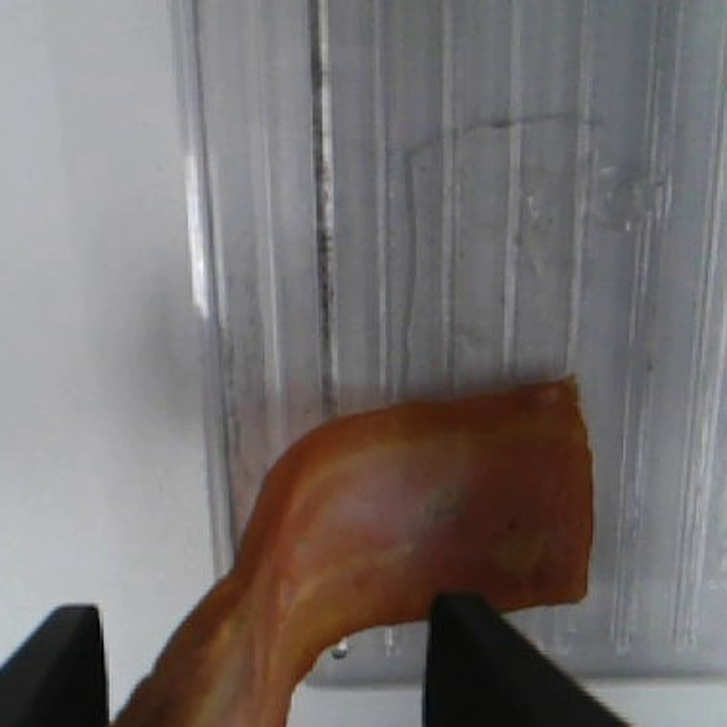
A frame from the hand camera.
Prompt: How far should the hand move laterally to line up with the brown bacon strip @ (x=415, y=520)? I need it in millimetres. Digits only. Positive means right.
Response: 30

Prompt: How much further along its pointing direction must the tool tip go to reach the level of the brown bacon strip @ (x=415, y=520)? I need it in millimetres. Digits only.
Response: 54

